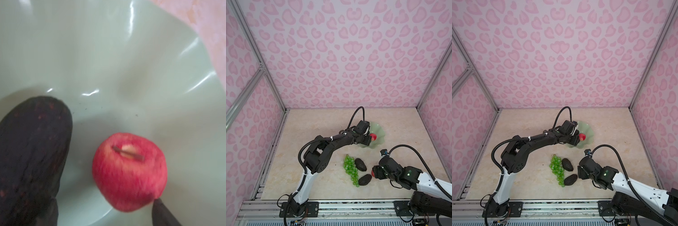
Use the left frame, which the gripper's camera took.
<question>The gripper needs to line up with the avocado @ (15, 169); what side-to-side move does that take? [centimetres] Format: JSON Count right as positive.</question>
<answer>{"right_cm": -4.6}</answer>
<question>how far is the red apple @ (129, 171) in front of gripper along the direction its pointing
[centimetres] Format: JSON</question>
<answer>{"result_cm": 0.9}</answer>
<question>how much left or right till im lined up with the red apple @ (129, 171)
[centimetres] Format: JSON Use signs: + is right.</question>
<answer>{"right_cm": 1.6}</answer>
